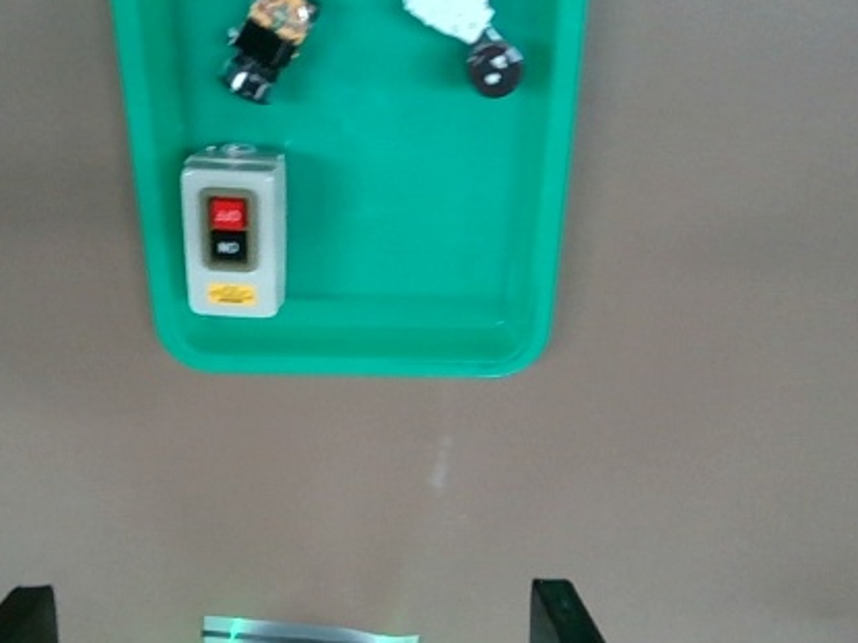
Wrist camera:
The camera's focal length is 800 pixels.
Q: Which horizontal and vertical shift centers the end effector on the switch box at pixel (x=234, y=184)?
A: 5.7 centimetres to the left, 10.0 centimetres up.
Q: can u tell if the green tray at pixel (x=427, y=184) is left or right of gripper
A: Right.
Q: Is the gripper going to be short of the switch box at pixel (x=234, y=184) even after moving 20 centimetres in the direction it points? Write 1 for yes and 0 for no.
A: 1
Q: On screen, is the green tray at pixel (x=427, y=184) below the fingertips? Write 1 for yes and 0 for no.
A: 0.
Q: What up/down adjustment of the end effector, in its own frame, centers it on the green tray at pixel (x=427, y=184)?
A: 10.2 centimetres up.
